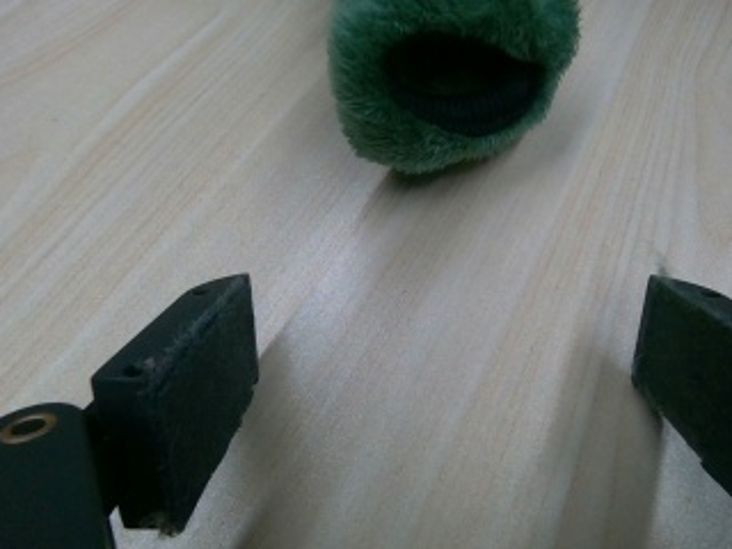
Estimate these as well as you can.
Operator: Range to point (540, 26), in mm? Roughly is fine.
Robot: 88 mm
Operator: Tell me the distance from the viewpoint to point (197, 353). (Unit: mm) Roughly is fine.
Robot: 70 mm
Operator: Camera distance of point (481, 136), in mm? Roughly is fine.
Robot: 106 mm
